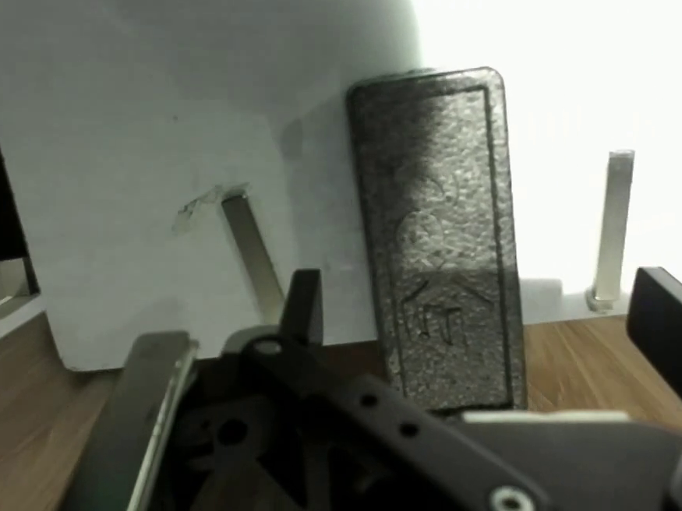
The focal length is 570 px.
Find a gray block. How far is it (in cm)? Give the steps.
Location: (427, 116)
Opposite edges: (423, 73), (450, 410)
Size in the image = √((450 - 423)² + (410 - 73)²) = 338 px
Physical size ≈ 12.2 cm
Distance = focal length · physical size / size in the image = 570 · 12.2 / 338 = 20.6 cm
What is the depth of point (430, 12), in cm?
21.0
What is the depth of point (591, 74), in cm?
21.1
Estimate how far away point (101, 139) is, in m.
0.224
